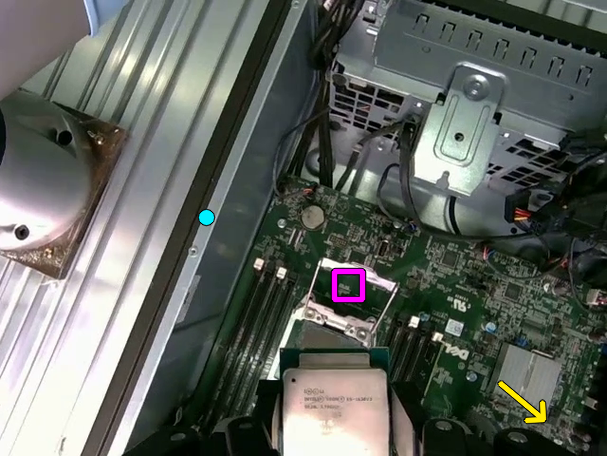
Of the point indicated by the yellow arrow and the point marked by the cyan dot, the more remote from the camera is the point indicated by the yellow arrow.
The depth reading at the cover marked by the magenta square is 32.4 cm.
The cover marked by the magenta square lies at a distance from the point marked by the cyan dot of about 17.2 cm.
